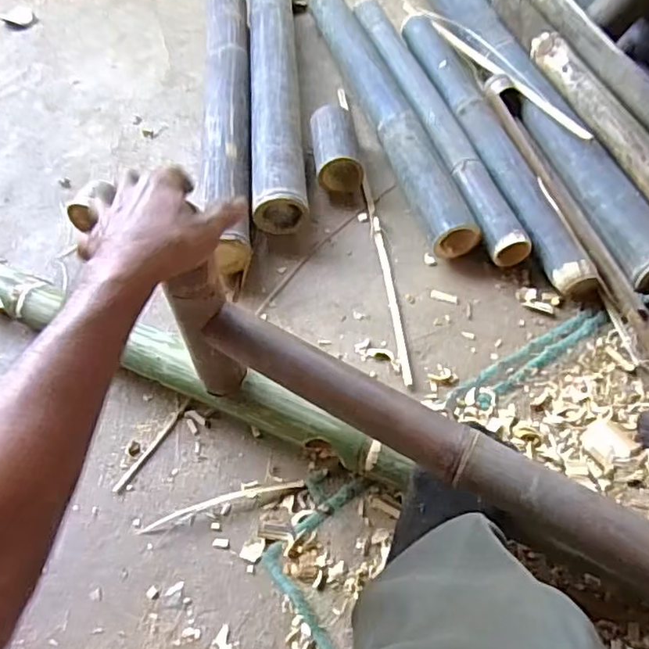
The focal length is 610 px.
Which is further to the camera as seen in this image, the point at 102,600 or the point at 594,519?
the point at 102,600

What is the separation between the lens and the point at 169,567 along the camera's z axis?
2.252ft

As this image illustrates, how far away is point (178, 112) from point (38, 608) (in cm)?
80.1

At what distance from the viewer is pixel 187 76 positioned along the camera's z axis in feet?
3.711

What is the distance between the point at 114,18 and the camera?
1243 millimetres

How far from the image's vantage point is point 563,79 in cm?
93.6

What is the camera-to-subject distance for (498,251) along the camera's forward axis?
0.831m

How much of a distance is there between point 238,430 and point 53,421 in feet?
1.448

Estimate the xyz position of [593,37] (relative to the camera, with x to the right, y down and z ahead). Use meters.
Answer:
(0.424, -0.451, 0.941)

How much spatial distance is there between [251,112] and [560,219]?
1.698 feet

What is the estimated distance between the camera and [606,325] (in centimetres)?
80.7

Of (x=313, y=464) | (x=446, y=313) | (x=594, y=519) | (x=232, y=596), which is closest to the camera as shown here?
(x=594, y=519)

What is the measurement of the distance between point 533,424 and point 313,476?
0.910 ft

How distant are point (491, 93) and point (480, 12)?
8.03 inches

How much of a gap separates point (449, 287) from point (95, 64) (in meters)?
0.816

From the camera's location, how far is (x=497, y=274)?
0.865 meters

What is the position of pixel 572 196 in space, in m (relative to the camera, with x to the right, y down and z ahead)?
(0.369, -0.190, 0.889)

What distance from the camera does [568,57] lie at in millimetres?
941

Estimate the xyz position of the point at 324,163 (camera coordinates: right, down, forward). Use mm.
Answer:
(0, -245, 922)

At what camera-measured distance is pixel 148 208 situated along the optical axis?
0.437 metres

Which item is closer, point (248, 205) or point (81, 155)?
point (248, 205)

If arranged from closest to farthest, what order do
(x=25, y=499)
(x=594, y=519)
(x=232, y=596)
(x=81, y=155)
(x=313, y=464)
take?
(x=25, y=499) → (x=594, y=519) → (x=232, y=596) → (x=313, y=464) → (x=81, y=155)
